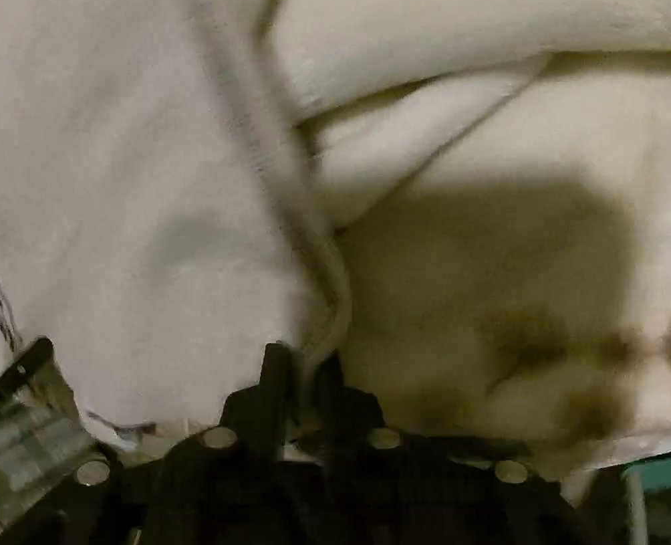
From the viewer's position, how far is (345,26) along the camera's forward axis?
3.38 inches

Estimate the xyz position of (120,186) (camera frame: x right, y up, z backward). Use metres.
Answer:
(-0.082, 0.033, -0.140)

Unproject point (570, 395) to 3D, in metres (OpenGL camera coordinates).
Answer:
(0.071, -0.038, -0.105)

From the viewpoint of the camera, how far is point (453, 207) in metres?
0.110

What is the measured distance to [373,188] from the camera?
0.111 metres

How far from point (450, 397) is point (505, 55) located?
0.324 feet

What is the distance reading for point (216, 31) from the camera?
0.312ft

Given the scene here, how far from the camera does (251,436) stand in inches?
3.45

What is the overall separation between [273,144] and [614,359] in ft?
0.384

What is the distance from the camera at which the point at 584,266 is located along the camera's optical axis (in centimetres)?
9.9

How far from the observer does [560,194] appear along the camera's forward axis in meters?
0.097

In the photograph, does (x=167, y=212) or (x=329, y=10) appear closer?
(x=329, y=10)

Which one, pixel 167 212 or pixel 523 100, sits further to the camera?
pixel 167 212

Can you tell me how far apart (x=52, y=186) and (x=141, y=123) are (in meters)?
0.084

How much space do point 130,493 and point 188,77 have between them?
111 millimetres

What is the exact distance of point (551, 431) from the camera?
109 mm

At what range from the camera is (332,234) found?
0.121 metres

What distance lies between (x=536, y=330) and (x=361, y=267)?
56 mm

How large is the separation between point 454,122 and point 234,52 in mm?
61

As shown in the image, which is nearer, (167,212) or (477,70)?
(477,70)

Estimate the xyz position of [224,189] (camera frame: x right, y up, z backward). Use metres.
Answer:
(-0.033, 0.024, -0.116)
